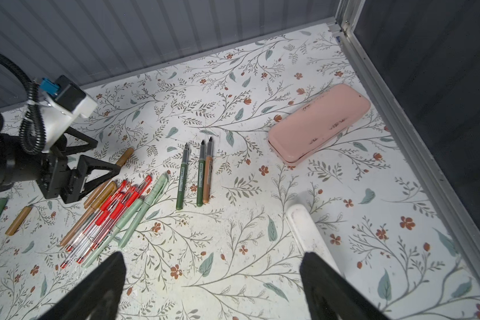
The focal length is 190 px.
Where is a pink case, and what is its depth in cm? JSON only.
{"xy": [338, 107], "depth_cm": 32.0}
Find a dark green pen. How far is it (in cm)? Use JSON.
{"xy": [185, 151], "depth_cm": 38.4}
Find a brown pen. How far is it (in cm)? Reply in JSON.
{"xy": [108, 190], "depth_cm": 38.3}
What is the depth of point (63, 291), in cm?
32.8
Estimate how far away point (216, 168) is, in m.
0.36
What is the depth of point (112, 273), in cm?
7.6
